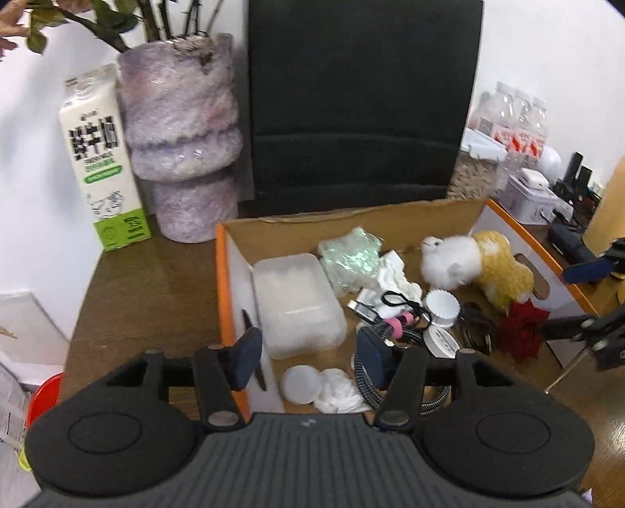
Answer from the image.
Q1. What's the depth to the box @ (429, 211), in mm?
A1. 308

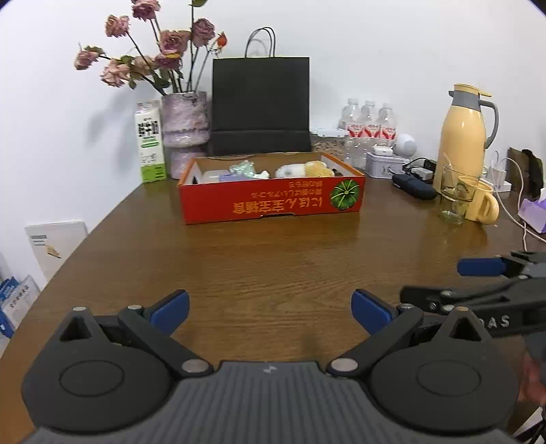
Q2. What's the depth to the yellow jug @ (466, 137), in mm?
A2. 463

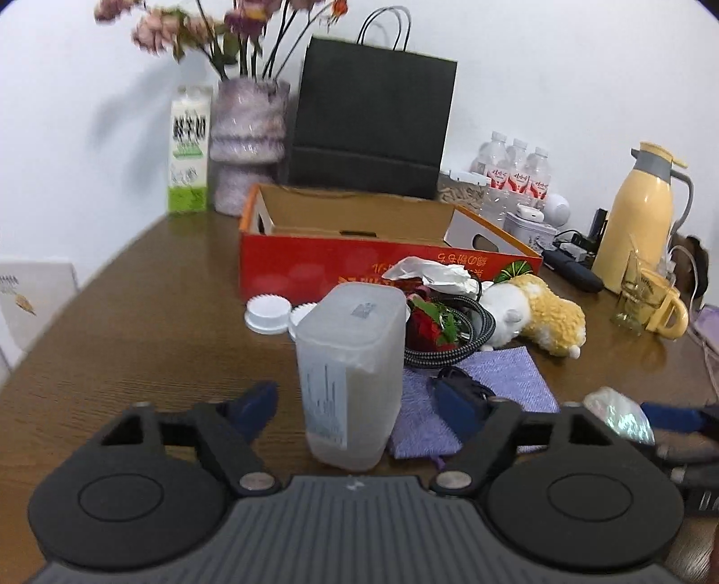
Q3. What's the depth to the black paper bag @ (373, 126), in mm?
A3. 493

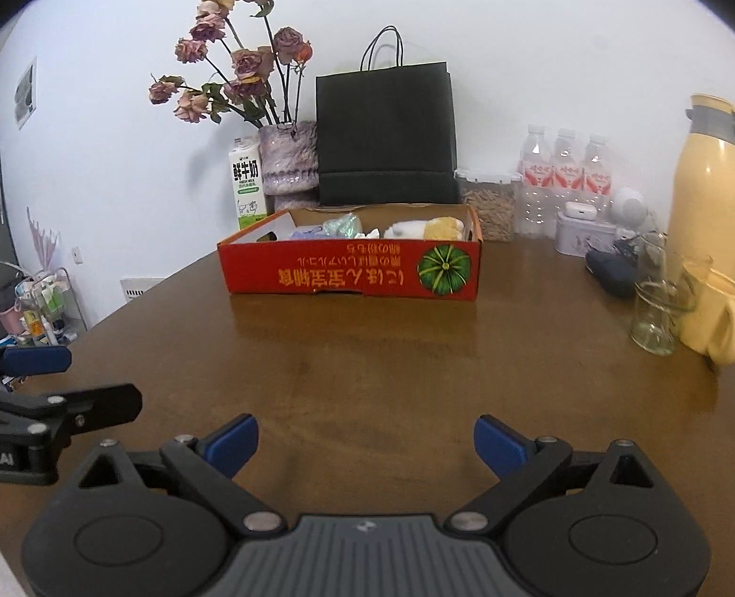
Q4. What's the depth to the box @ (350, 273), in mm?
A4. 403

